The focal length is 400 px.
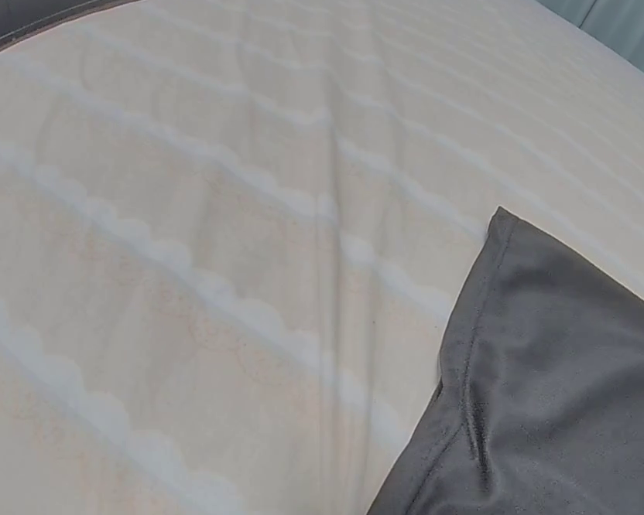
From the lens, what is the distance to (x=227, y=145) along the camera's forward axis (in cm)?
27.8

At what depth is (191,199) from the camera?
0.786ft

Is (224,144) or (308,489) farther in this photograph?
(224,144)

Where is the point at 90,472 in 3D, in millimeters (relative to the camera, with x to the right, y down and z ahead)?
(-95, 77, 135)

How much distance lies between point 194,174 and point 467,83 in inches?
12.95

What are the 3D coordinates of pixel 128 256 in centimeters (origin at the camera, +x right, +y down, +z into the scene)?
(-9.9, -0.4, 20.7)

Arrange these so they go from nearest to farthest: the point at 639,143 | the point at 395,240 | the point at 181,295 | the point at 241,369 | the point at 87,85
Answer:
the point at 241,369 → the point at 181,295 → the point at 395,240 → the point at 87,85 → the point at 639,143

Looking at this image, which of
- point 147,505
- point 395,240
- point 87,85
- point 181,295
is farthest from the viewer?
point 87,85

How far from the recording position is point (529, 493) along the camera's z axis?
14.2 centimetres

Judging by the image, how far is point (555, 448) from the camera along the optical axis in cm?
15.9

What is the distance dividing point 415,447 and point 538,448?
64 millimetres

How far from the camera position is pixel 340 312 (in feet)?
0.66

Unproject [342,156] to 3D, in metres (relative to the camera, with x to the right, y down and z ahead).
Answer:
(0.013, -0.071, 0.289)

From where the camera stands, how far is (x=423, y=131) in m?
0.34

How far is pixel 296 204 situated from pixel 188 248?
0.225ft

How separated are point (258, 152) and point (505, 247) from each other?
17.3 centimetres

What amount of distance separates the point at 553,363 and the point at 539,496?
0.261ft

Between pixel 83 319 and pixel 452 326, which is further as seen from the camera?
pixel 452 326

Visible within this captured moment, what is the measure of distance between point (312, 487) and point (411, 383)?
6.9 centimetres

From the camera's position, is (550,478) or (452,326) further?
(452,326)

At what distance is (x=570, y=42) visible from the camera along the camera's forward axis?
799mm

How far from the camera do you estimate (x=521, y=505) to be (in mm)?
138

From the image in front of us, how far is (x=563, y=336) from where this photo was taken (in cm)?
20.8
